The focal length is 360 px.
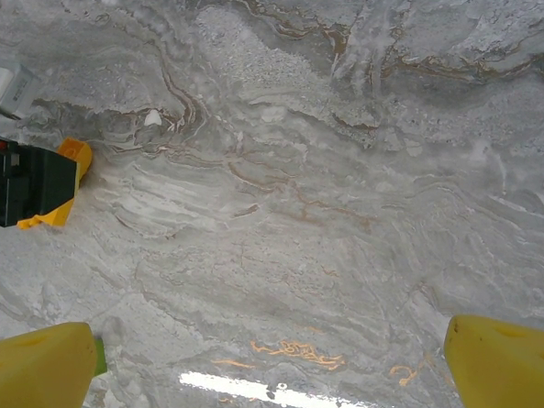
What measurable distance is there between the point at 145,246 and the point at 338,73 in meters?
0.243

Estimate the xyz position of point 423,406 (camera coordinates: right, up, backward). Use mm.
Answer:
(108, -144, -256)

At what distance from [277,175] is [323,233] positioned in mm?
65

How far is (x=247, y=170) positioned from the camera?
328 millimetres

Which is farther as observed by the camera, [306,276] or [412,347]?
[306,276]

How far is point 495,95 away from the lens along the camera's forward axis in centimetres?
27.1

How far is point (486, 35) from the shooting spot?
10.99 inches

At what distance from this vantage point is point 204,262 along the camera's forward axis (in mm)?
328

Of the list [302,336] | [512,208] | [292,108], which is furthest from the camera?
[292,108]

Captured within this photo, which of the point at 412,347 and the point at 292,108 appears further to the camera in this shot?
the point at 292,108

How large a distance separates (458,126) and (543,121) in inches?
2.17

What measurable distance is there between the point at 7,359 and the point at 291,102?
0.291 meters

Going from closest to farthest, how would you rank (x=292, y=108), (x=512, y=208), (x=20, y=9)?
(x=512, y=208) → (x=292, y=108) → (x=20, y=9)

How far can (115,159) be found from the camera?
0.380 meters

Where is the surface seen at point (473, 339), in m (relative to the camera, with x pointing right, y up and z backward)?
(0.046, -0.031, -0.083)

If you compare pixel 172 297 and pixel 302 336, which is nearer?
pixel 302 336

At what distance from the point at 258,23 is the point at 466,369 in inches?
13.61

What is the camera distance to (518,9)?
275 millimetres

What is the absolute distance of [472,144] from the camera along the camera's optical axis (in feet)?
0.889

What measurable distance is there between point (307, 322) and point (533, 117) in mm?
228

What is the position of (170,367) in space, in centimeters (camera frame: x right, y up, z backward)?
(-9.2, -14.8, -32.3)

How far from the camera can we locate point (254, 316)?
0.305 metres

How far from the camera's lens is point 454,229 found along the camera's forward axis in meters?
0.266
